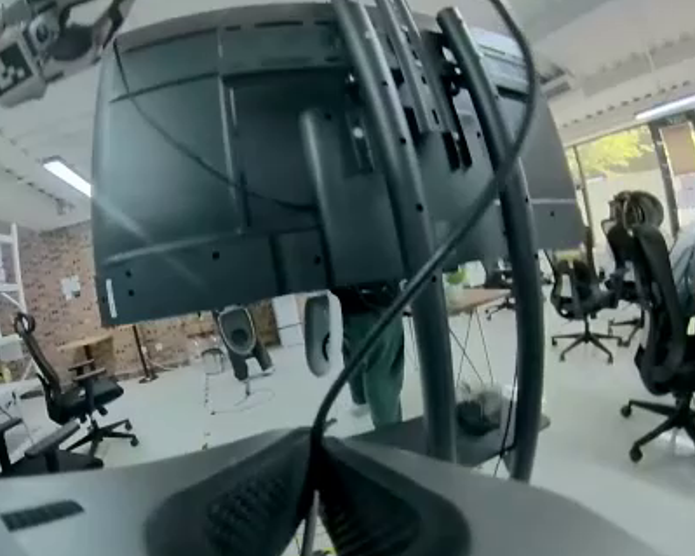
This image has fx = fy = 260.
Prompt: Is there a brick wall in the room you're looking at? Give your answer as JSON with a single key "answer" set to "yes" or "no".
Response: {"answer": "yes"}

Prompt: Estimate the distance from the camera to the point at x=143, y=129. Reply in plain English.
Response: The camera sees the point at x=143, y=129 at a depth of 14.3 inches.

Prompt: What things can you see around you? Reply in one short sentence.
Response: I can see the back of a large screen on a stand, a dark cable, several office chairs, a table, a person's legs, windows and a brick wall.

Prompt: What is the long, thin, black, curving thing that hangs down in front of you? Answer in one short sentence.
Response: It is a black cable.

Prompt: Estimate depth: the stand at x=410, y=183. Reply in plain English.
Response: The camera is separated from the stand at x=410, y=183 by 13.3 inches.

